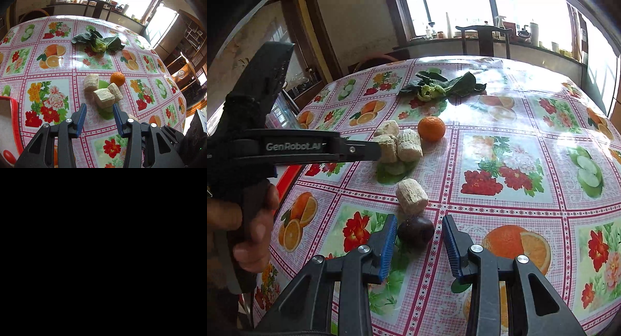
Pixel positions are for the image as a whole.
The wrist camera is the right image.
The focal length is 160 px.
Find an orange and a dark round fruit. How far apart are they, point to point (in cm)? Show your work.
Orange: pixel (432, 129), depth ≈ 18.5 cm
Dark round fruit: pixel (416, 230), depth ≈ 11.2 cm
Gap across the image ≈ 9.9 cm
Depth gap = 18.5 - 11.2 = 7.3 cm
Total distance = sqrt(gap across the image^2 + depth gap^2) = sqrt(9.9^2 + 7.3^2) = 12.3 cm
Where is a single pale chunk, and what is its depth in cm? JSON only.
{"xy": [411, 196], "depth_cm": 12.8}
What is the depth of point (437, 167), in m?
0.173
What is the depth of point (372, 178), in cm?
18.2
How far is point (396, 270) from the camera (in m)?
0.112
